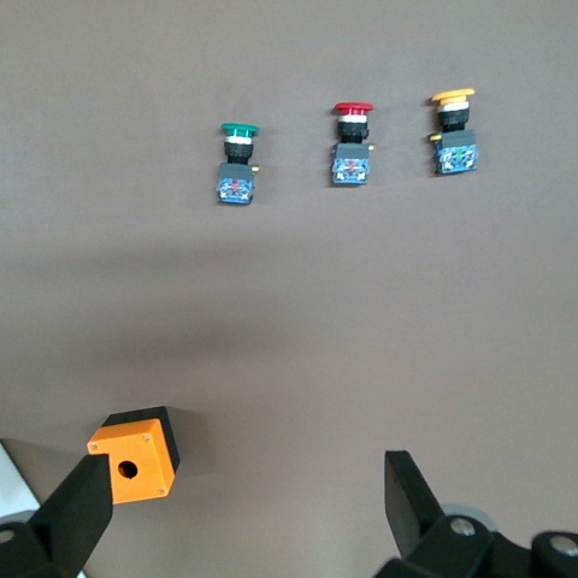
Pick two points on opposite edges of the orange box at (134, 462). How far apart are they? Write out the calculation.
Physical span ~ 9.7 cm
Endpoints: (125, 413), (142, 500)
Span in the image = sqrt((142 - 125)**2 + (500 - 413)**2) = 89 px
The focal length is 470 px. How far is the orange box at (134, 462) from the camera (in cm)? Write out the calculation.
Depth = focal length * physical span / span in the image = 470 * 9.7 / 89 = 51.2 cm
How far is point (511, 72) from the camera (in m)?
0.457
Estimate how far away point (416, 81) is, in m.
0.462
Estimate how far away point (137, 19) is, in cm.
45.6
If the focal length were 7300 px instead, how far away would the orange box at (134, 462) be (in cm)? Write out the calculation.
Depth = focal length * physical span / span in the image = 7300 * 9.7 / 89 = 795.6 cm
